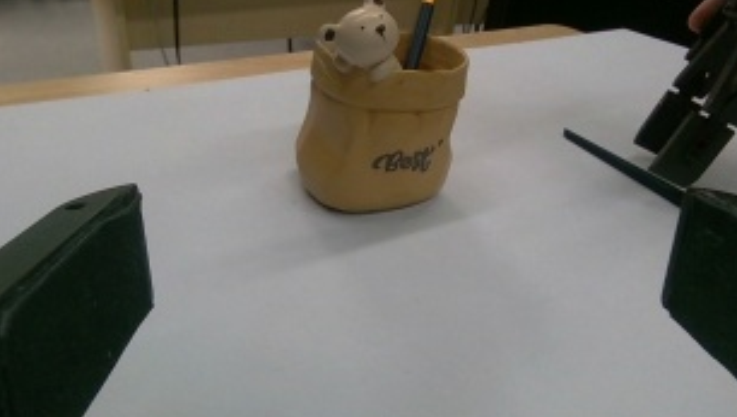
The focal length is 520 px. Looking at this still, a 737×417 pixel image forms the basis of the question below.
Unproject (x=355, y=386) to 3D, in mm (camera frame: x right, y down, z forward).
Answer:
(-5, 63, 186)

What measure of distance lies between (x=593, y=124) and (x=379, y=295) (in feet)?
0.879

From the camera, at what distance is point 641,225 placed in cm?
29.2

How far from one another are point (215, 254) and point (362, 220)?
7.6 cm

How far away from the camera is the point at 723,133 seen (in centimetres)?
28.2

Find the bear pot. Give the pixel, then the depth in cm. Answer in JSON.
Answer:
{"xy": [381, 126], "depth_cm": 24.5}

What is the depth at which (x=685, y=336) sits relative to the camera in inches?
8.80

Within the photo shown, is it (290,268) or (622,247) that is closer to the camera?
(290,268)

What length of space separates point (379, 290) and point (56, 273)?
0.171 metres

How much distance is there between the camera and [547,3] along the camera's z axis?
1.430 m

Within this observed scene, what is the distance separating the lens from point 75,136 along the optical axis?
0.314 m

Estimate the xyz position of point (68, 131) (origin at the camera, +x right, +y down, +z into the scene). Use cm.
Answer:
(-18.8, -4.8, 31.9)

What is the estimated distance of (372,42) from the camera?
0.713 feet

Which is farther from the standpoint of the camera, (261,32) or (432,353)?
(261,32)

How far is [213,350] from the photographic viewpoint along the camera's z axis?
7.56 inches

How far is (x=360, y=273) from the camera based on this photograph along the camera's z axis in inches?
9.28

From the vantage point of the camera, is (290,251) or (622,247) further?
(622,247)

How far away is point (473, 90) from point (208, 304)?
1.023ft
